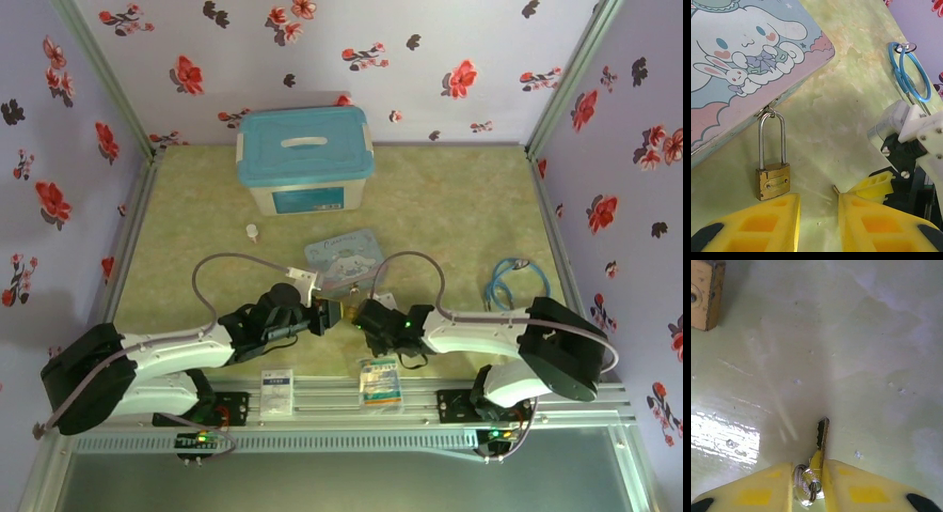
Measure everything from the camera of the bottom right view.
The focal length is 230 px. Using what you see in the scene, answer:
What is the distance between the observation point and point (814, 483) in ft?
0.296

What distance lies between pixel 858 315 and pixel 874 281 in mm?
15

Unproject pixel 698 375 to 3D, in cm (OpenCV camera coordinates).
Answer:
(-5.1, -0.5, 9.3)

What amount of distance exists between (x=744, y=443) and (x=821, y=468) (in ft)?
0.112

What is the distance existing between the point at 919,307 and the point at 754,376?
2.80 inches

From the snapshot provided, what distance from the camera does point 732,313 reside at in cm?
9.1

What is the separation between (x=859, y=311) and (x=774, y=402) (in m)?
0.050

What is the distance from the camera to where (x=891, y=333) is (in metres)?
0.090

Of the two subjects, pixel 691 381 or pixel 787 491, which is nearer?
pixel 787 491

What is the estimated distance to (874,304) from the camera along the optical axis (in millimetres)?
89

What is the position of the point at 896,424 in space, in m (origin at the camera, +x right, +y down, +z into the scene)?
(0.032, 0.016, 0.093)

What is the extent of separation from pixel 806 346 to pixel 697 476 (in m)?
0.074

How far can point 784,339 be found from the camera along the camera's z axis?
91 millimetres

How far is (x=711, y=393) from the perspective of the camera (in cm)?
9.4

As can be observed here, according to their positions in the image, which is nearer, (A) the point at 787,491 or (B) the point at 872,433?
(A) the point at 787,491

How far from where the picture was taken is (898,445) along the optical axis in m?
0.094

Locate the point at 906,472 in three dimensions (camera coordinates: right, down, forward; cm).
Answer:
(3.7, 3.6, 9.5)

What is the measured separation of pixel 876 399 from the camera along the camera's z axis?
0.304ft

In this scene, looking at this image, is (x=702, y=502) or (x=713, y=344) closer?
(x=702, y=502)

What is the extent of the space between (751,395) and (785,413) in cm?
1.6

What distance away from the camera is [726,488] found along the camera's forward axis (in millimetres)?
69
